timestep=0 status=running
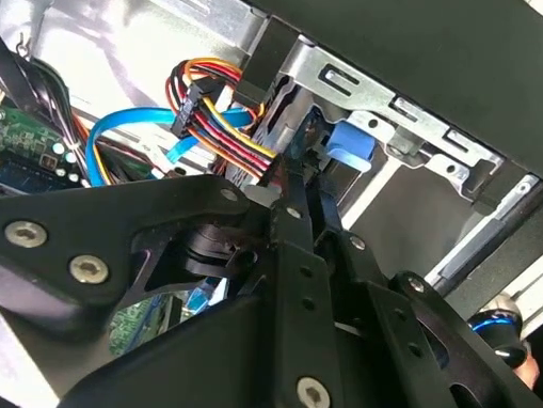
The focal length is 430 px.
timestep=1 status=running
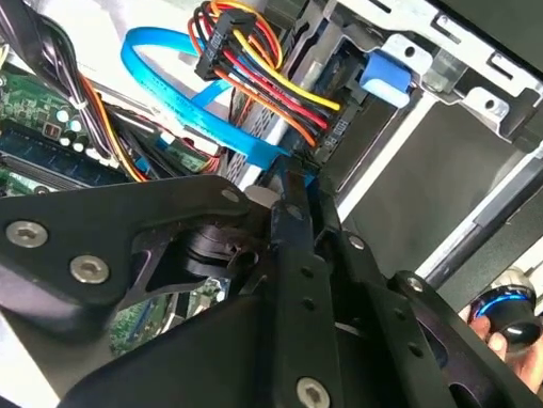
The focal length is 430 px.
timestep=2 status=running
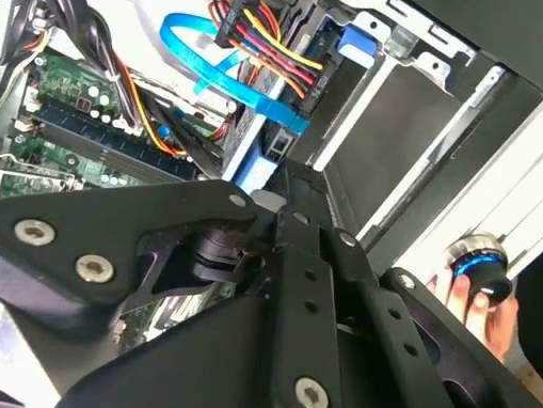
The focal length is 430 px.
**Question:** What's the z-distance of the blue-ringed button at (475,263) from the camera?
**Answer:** 44.0 centimeters

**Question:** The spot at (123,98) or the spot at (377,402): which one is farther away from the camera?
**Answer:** the spot at (123,98)

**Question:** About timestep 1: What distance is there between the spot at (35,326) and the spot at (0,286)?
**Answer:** 0.8 centimeters

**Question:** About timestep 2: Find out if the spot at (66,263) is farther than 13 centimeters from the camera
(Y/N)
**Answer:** N

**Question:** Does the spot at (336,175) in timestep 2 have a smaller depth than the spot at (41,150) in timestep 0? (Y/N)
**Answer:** N

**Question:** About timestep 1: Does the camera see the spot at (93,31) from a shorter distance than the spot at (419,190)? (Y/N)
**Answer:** N

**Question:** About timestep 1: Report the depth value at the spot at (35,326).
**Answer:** 6.5 centimeters

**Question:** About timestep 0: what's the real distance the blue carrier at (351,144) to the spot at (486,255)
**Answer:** 6.8 centimeters

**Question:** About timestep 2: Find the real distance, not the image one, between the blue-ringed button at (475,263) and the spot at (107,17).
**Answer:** 41.1 centimeters

